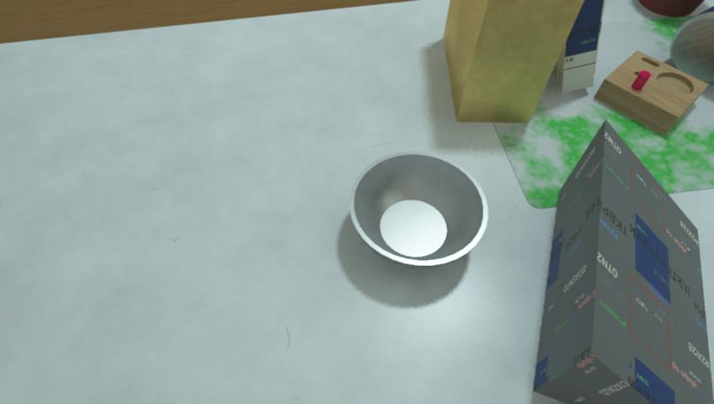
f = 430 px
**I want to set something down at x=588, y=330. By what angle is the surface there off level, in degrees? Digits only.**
90

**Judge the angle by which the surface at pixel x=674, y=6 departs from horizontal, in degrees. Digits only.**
78

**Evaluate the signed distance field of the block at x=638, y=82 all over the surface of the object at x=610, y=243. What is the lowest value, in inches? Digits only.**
4

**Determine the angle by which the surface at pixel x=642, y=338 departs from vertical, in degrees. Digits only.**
52

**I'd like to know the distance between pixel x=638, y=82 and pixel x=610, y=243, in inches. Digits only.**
9

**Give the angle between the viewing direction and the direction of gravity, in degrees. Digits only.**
35

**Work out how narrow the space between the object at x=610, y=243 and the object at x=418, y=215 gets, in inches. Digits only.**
2

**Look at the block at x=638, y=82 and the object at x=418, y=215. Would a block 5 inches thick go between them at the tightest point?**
yes

